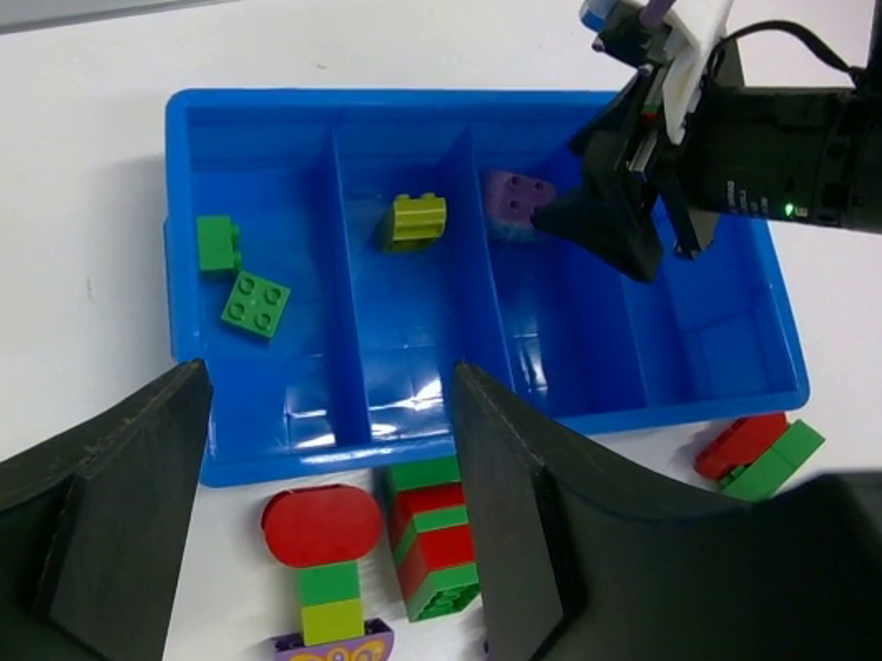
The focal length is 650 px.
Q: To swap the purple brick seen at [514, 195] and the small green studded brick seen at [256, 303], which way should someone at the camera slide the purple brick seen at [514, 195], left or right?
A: left
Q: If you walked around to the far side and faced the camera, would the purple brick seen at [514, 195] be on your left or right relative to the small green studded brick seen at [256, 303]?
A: left
